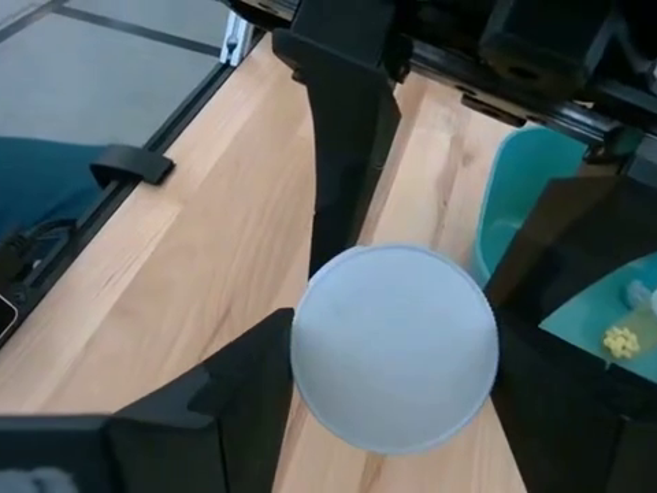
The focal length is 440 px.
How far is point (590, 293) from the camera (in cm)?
30.7
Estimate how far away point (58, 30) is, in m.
1.889
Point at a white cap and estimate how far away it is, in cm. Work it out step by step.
Pixel: (393, 326)
Edges: (394, 244), (394, 452)
Apparent size = 452 − 244 = 208 px
Physical size ≈ 4.4 cm
Distance from the camera = focal length × physical size / apparent size = 440 × 4.4 / 208 = 9.3 cm
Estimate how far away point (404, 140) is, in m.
0.388
